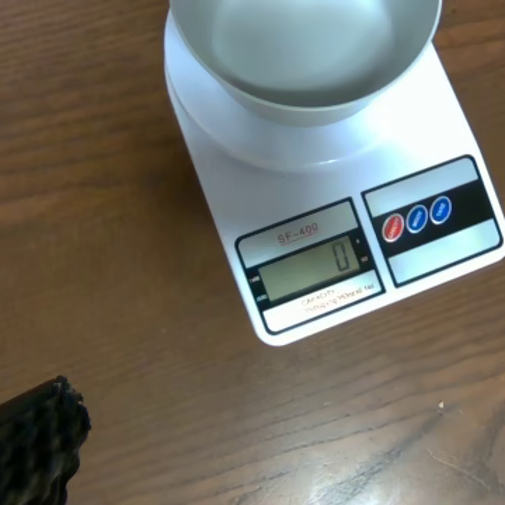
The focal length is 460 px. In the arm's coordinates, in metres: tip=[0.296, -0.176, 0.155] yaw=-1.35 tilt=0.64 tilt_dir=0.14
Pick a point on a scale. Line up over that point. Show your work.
Scale: at (355, 209)
Where the gripper would land: (287, 364)
Gap right in the picture ≈ 0.036 m
Gap up in the picture ≈ 0.083 m
Picture right, in the arm's axes = (cos(yaw), sin(yaw)) = (cos(-1.35), sin(-1.35)) = (0.219, -0.976)
Picture up, in the arm's axes = (-sin(yaw), cos(yaw)) = (0.976, 0.219)
Move = gap right × picture right + gap up × picture up = 0.036 × (0.219, -0.976) + 0.083 × (0.976, 0.219) = (0.089, -0.017) m
Goal = tip + move = (0.296, -0.176) + (0.089, -0.017) = (0.385, -0.193) m
Length of the move = √(0.089² + (-0.017)²) = 0.091 m
Already lined up (within 0.02 m)? 0.091 ≥ 0.02, so no
